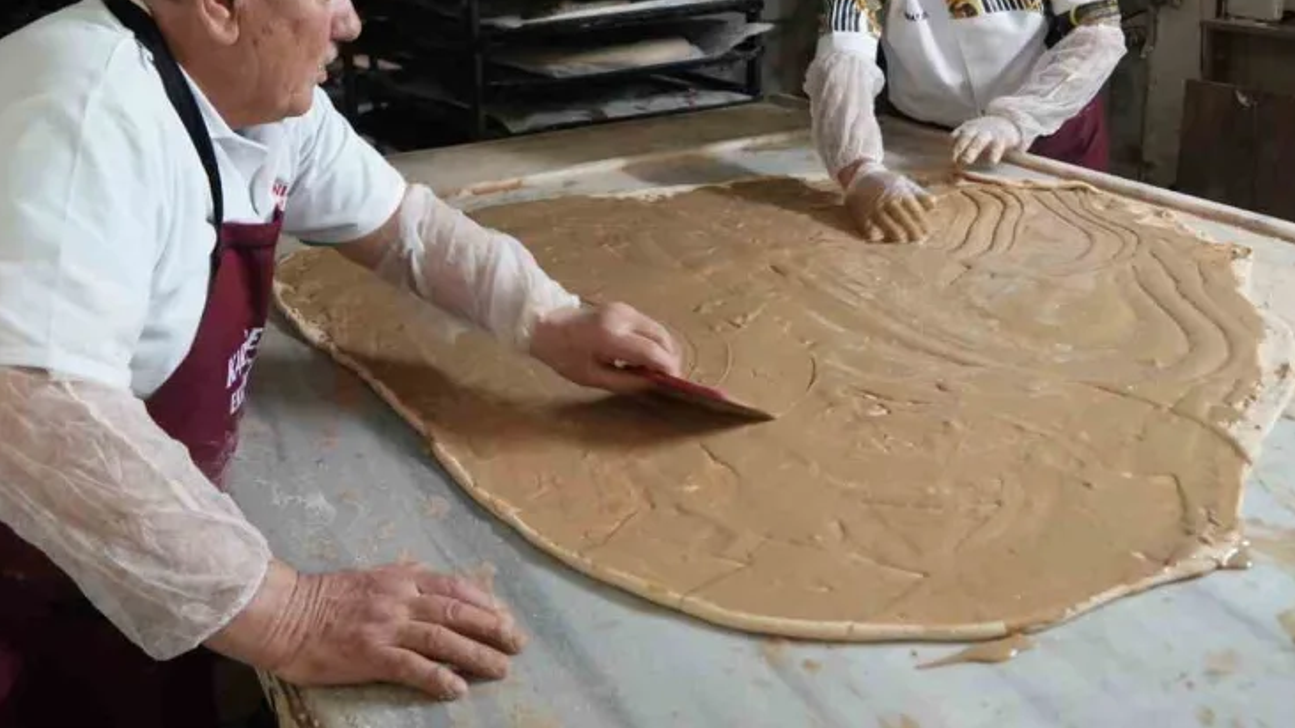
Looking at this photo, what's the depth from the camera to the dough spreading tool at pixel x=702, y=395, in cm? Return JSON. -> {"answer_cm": 162.5}
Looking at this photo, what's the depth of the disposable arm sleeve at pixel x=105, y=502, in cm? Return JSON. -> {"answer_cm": 128.4}
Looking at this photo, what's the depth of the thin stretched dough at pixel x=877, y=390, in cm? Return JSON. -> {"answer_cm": 168.7}
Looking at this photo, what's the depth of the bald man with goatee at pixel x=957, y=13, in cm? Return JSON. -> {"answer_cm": 264.2}
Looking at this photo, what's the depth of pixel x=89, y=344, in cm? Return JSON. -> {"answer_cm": 130.4}
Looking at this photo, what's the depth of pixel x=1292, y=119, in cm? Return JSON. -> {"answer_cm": 316.3}
